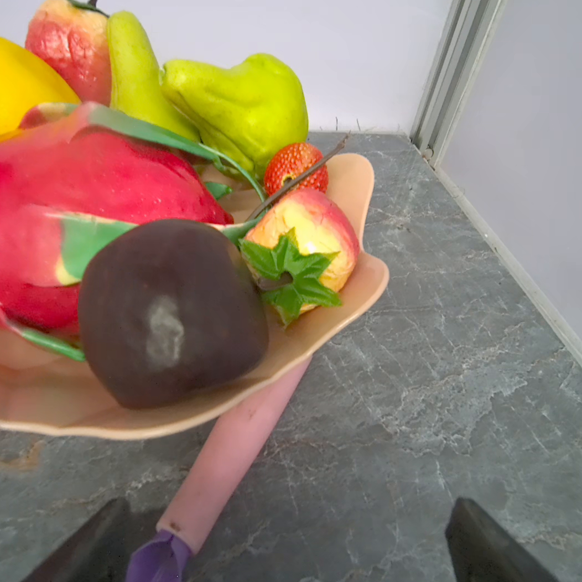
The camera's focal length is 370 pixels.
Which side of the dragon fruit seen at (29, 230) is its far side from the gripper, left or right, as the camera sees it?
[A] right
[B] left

[B]

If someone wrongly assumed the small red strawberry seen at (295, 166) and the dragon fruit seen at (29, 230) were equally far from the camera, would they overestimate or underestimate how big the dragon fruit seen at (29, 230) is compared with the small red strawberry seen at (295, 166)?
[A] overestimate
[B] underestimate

[A]

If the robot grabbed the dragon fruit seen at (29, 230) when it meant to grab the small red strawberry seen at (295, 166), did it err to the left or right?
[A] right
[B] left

[B]

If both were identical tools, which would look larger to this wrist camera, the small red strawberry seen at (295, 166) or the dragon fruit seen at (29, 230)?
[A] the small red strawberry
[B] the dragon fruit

[B]

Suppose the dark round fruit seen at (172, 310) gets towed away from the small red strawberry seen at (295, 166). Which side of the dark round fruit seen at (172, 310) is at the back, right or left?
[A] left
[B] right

[B]

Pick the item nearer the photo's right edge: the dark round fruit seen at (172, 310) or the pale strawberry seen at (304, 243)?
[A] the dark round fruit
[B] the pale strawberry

[B]

